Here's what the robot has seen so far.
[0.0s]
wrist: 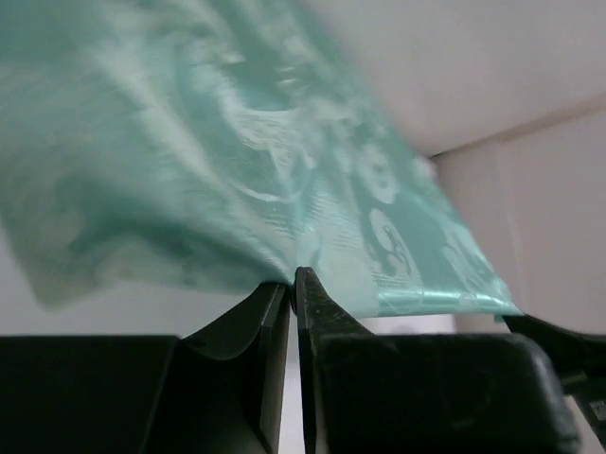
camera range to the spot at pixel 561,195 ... 31 inches
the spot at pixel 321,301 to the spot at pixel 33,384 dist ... 3 inches
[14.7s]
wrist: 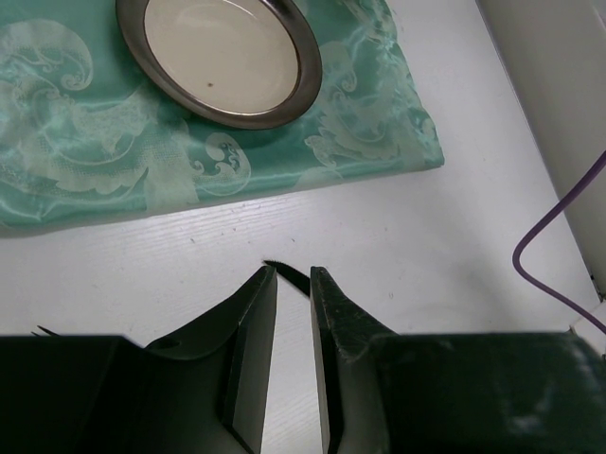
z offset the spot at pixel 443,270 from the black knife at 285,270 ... 4 inches
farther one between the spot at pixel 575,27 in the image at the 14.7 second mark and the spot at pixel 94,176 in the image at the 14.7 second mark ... the spot at pixel 575,27 in the image at the 14.7 second mark
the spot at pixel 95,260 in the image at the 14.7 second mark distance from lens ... 12 inches
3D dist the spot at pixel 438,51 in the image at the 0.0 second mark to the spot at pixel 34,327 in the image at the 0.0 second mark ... 23 inches
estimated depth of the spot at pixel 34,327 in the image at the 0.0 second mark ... 10 inches
